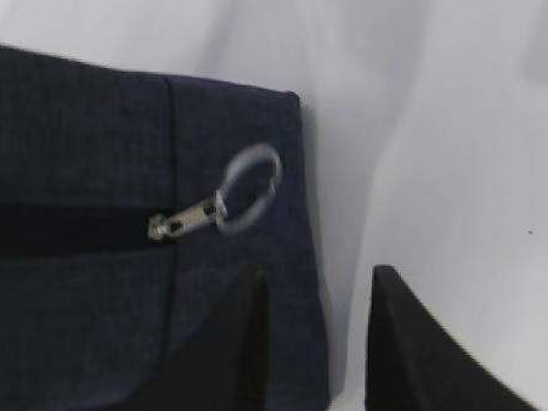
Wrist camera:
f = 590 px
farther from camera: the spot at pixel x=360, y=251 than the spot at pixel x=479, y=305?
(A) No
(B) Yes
(B) Yes
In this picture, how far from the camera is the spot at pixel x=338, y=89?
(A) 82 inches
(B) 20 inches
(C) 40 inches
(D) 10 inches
(D) 10 inches
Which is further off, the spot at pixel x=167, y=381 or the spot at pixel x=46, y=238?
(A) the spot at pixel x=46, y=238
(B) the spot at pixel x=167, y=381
(A) the spot at pixel x=46, y=238
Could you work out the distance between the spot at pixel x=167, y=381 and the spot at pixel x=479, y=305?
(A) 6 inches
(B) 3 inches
(A) 6 inches
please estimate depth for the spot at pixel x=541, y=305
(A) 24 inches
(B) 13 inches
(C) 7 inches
(C) 7 inches
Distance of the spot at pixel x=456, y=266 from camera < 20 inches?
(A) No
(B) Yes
(B) Yes
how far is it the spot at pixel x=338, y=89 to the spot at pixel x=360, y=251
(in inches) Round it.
3 inches
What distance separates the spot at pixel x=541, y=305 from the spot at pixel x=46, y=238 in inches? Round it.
6 inches
